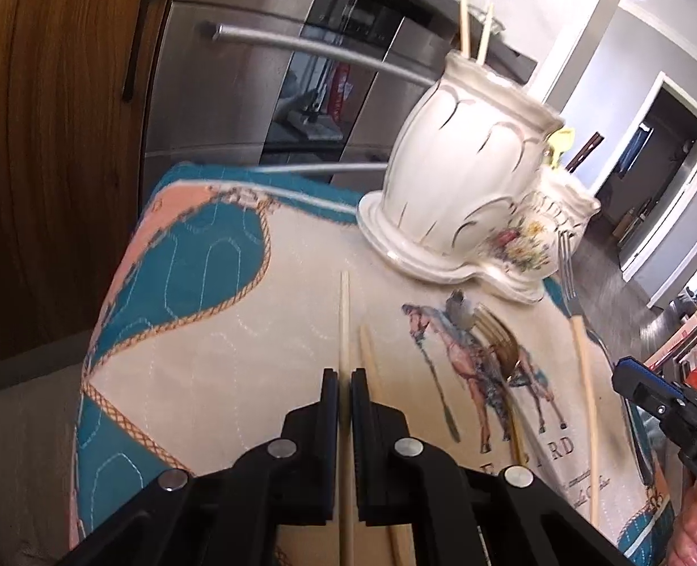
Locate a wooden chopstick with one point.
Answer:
(343,315)

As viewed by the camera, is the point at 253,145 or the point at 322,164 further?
the point at 322,164

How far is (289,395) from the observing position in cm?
15.1

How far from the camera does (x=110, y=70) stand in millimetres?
274

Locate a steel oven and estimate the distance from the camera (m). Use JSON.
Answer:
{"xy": [254, 72], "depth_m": 0.419}

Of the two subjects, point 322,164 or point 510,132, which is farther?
point 322,164

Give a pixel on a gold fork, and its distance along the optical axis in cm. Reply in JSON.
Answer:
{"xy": [498, 333], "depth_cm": 24.6}

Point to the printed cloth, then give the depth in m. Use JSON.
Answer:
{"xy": [210, 355], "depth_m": 0.148}

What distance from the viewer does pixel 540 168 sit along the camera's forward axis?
0.684 feet

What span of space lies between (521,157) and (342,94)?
0.479m

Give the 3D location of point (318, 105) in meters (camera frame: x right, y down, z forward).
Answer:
(-0.050, -0.306, 0.546)

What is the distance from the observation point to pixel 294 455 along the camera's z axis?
75 millimetres

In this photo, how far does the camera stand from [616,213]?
376.7 cm

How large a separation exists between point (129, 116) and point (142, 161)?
7.7 centimetres

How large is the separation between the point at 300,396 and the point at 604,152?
3802mm

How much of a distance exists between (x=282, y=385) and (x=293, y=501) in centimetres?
9.1

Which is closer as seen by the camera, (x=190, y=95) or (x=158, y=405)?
(x=158, y=405)

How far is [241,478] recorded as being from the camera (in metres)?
0.066

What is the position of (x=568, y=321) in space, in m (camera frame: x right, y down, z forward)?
(0.231, 0.038, 0.313)

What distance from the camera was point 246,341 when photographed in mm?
162

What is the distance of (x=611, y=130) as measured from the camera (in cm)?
246.5
